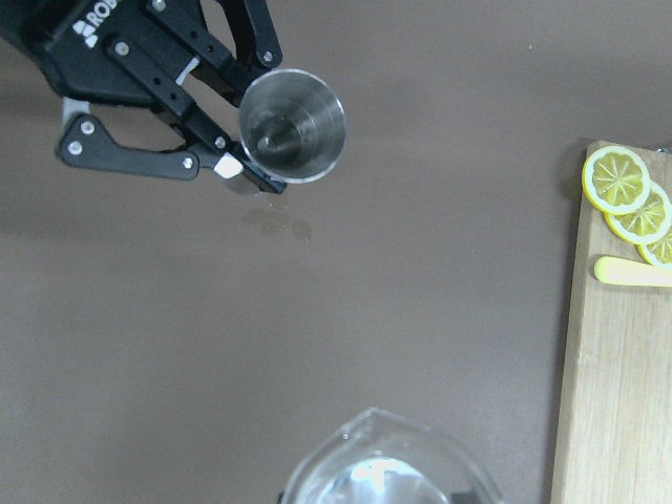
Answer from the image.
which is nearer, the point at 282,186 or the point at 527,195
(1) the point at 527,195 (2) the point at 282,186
2
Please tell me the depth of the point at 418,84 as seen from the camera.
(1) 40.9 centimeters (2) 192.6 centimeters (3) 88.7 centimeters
1
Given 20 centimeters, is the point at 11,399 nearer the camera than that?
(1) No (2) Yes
1
